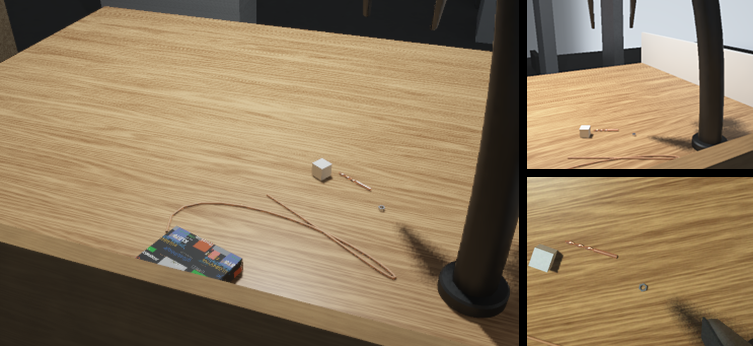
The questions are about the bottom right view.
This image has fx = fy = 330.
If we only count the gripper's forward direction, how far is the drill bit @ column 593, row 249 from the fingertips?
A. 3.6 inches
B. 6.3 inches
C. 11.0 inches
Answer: C
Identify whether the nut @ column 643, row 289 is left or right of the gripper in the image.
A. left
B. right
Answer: B
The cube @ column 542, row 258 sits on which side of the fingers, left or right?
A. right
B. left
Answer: B
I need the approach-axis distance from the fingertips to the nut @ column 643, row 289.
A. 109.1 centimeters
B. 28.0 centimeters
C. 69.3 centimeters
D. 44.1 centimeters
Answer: B
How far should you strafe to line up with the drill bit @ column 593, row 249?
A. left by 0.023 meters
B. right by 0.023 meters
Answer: A
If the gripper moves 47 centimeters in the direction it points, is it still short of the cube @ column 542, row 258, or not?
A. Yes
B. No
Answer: B
